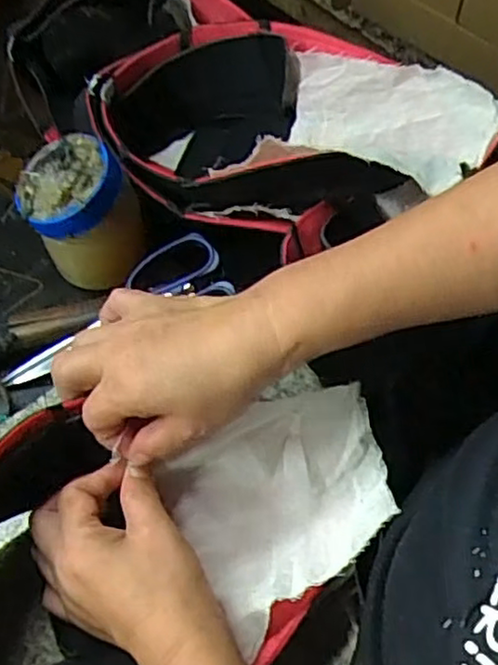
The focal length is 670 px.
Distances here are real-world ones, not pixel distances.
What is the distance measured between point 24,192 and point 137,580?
279mm

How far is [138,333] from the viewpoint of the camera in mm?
353

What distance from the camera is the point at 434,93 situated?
0.483m

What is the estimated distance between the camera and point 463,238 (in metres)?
0.306

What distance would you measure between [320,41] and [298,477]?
32.7cm

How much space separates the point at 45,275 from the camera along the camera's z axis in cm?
54.6

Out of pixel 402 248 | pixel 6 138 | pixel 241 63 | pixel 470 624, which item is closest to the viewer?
pixel 470 624

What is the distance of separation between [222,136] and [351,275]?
0.334m

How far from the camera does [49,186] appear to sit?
1.486 ft

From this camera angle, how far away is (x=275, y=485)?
414mm

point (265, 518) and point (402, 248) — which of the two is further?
point (265, 518)

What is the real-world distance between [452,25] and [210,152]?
0.637m

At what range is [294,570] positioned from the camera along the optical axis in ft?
1.190

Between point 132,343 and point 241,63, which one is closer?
point 132,343

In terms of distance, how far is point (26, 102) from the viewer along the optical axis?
59.6 centimetres

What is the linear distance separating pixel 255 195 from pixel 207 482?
21.3 cm

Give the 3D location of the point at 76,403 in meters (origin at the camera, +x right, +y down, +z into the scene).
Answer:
(-0.098, 0.040, 0.376)

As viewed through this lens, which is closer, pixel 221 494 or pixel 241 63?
pixel 221 494

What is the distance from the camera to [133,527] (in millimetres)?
351

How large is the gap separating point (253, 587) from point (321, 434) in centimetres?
9.9

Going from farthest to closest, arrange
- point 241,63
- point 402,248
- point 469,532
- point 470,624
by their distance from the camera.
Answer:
point 241,63, point 402,248, point 469,532, point 470,624

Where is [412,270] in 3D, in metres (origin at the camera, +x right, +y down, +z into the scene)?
(0.076, -0.029, 0.315)

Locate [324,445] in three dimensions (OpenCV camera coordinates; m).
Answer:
(0.046, 0.069, 0.410)
